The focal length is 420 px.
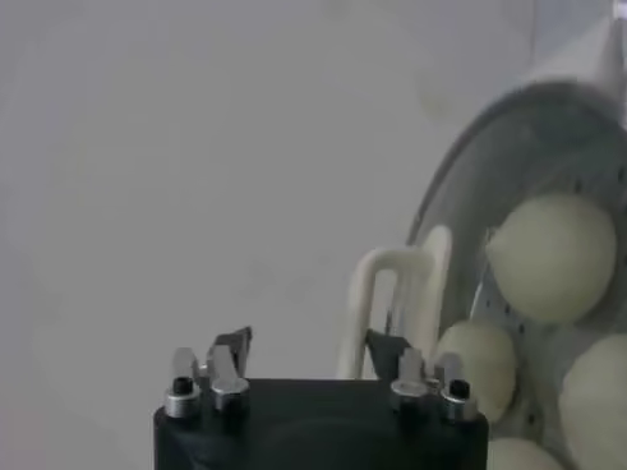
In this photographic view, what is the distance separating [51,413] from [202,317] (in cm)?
21.7

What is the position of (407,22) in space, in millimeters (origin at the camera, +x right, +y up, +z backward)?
(148, 336, -677)

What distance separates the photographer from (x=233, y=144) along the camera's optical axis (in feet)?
1.975

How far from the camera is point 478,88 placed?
2.212 ft

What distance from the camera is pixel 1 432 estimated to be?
488 millimetres

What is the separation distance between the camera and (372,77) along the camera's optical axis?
65.1 centimetres

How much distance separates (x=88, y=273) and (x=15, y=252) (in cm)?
9.9

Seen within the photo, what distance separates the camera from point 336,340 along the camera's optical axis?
571 mm

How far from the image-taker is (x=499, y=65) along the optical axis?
27.05 inches

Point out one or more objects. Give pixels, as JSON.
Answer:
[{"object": "handle", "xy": [400, 300]}]

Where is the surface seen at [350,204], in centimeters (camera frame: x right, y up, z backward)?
(5.2, 4.3, -61.0)

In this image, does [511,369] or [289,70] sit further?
[289,70]

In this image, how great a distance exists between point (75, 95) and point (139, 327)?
0.338 m

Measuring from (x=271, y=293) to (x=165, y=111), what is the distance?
0.301m

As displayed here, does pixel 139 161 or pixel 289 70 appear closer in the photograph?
pixel 139 161

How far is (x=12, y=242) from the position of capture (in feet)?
1.736

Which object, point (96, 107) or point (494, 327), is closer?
point (494, 327)

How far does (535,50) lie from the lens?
701 millimetres
